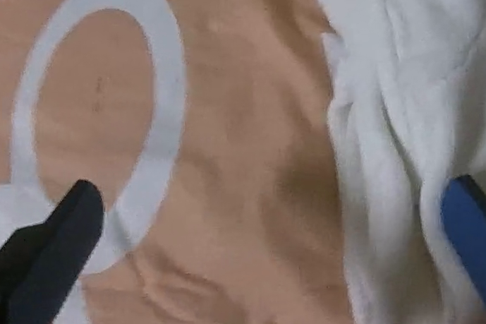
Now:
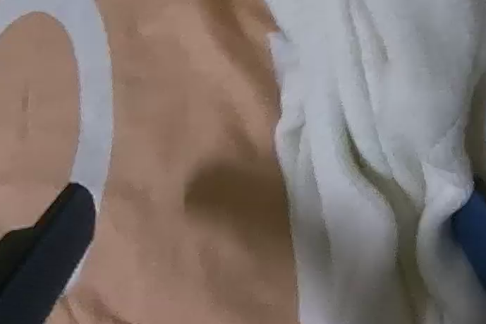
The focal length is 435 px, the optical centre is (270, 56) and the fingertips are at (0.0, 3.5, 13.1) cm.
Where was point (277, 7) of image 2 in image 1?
[330, 11]
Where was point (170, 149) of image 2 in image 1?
[236, 124]
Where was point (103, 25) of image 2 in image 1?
[175, 21]
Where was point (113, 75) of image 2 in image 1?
[186, 63]
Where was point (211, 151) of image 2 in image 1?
[273, 125]
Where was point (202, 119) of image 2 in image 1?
[265, 100]
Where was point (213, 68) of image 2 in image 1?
[276, 59]
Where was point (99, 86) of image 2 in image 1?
[172, 72]
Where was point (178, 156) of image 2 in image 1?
[244, 129]
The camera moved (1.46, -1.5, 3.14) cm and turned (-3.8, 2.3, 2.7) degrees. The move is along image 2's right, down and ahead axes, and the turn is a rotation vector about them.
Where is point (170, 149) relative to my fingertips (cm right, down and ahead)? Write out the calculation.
In image 1: (236, 124)
Lens distortion: small
With the camera's turn undone = (236, 124) rotated by (3.8, -2.3, -2.7) degrees = (221, 97)
Shift in y = 97 − 149 = -52 px
Pixels from centre = 97 − 56 = 41 px
Depth = (focal length × move down − pixels from centre × move ahead) ÷ shift = (435 × (-1.5) − 41 × 3.14) ÷ (-52) = (-652.5 − 128.74) ÷ (-52) = -781.24 ÷ (-52) = 15.0 cm
Right of the camera ≈ -3.6 cm
Down from the camera ≈ 3.3 cm
From the fingertips = (right, down, depth) − fingertips = (-3.6, 3.3, 15.0) − (0.0, 3.5, 13.1) = (-3.6, -0.2, 1.9) cm
Between the fingers? no
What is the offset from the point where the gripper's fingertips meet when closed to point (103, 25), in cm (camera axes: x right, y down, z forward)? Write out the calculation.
In image 1: (175, 21)
Lens distortion: too large to triangulate
Depth ≈ 17.2 cm
Right of the camera ≈ -7.0 cm
Down from the camera ≈ -1.3 cm
From the fingertips = (right, down, depth) − fingertips = (-7.0, -1.3, 17.2) − (0.0, 3.5, 13.1) = (-7.0, -4.8, 4.1) cm
Between the fingers? no
